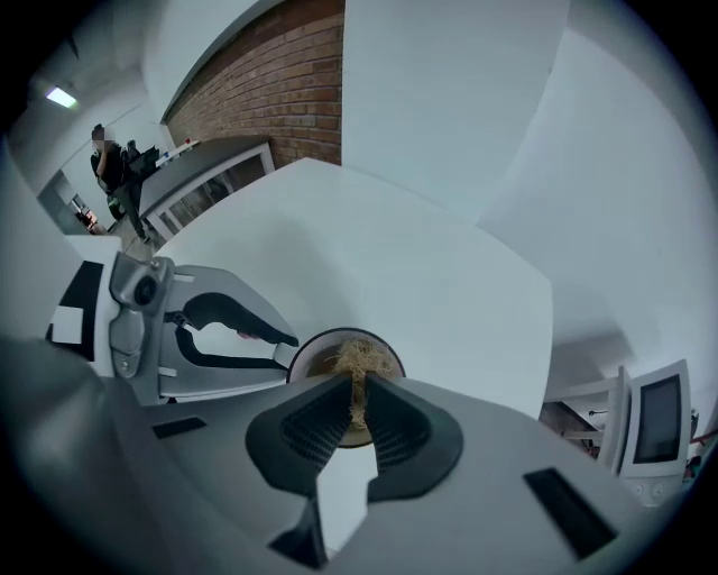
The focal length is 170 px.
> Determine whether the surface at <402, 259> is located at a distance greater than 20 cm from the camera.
yes
